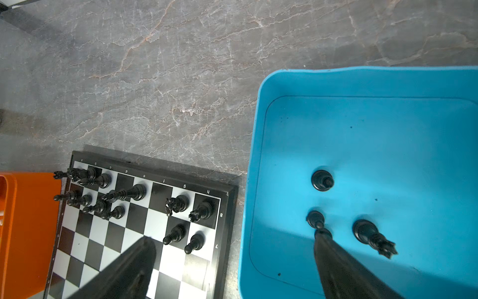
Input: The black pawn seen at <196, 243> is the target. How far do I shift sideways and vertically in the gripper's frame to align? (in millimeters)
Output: left 38 mm; down 79 mm
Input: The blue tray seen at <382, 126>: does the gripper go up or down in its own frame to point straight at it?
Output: up
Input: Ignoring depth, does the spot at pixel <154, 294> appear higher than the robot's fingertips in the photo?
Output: no
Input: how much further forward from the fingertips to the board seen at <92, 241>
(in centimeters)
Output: approx. 9.8 cm
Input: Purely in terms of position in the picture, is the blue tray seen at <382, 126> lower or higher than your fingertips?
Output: higher
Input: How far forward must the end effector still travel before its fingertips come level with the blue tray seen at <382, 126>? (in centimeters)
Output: approx. 8.8 cm
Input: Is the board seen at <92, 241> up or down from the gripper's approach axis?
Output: down
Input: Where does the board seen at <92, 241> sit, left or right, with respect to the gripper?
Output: left
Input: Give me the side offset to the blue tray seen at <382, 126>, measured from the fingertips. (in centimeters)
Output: right 14.4 cm
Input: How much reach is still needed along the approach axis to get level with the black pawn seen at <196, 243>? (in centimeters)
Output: approx. 5.7 cm
